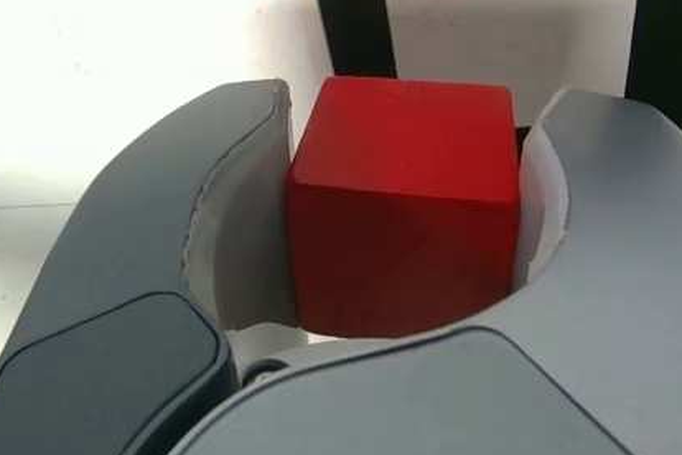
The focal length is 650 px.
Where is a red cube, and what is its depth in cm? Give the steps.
Position in the image: (402, 178)
Endpoints: (287, 207), (518, 207)
Apparent span = 518 - 287 = 231 px
Physical span ≈ 3.7 cm
Depth = focal length · physical span / apparent span = 650 · 3.7 / 231 = 10.4 cm
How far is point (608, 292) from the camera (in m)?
0.065
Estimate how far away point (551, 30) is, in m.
0.168
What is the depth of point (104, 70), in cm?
19.9
